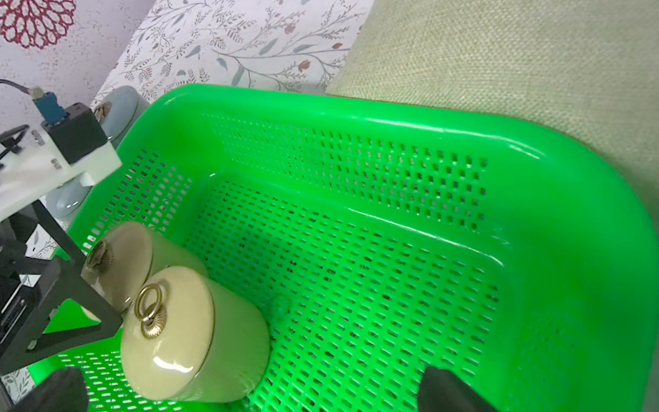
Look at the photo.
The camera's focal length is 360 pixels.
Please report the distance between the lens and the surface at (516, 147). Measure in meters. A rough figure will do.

0.20

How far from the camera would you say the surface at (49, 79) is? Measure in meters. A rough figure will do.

0.59

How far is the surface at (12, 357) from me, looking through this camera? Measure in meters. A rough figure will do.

0.18

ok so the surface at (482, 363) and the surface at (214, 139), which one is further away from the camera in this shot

surface at (214, 139)

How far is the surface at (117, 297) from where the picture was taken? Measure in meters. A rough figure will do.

0.25

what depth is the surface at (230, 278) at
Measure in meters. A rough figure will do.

0.34

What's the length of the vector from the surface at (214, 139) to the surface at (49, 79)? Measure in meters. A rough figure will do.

0.50

